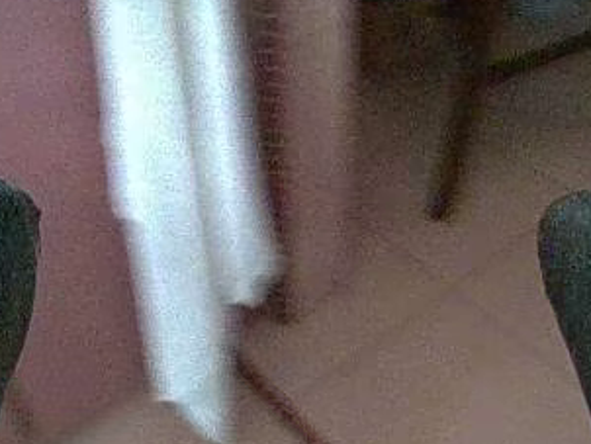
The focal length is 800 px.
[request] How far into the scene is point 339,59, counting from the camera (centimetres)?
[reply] 85.2
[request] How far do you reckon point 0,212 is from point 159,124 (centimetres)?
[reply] 57.3
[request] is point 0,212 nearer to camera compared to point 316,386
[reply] Yes.
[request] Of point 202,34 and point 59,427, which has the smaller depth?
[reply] point 202,34
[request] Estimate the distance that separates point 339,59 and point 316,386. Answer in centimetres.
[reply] 40.4
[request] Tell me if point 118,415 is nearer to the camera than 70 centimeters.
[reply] No.
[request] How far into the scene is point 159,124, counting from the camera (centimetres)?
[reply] 64.6
